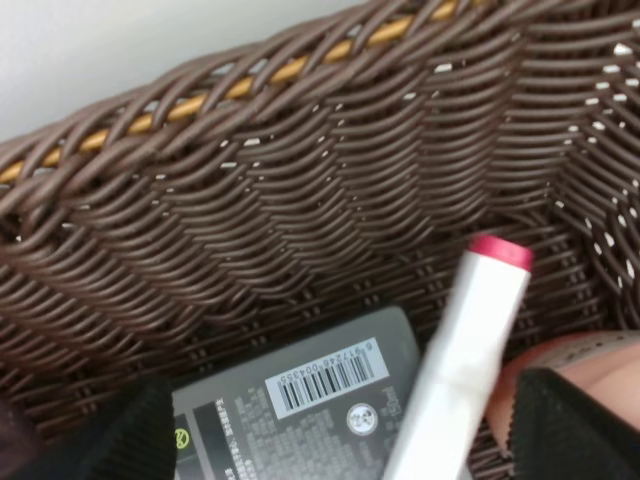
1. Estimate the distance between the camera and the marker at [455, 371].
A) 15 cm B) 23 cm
A
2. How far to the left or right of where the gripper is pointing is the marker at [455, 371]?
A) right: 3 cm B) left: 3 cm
A
